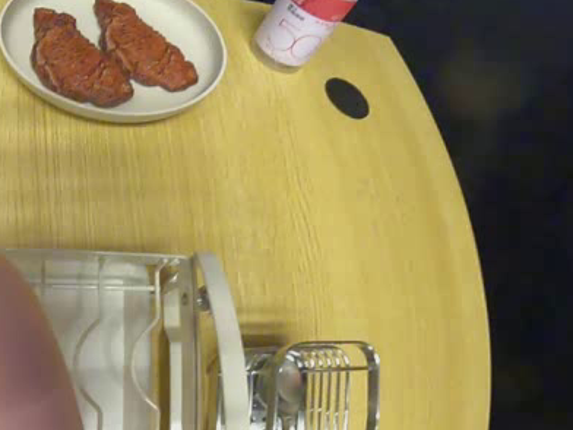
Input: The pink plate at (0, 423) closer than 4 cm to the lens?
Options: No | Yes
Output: No
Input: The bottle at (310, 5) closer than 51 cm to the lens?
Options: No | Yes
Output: Yes
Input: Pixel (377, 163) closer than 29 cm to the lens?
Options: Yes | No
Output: No
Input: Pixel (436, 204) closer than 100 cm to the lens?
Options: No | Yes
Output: Yes
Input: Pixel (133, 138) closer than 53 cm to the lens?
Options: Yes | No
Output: Yes
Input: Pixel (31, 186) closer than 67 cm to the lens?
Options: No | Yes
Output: Yes
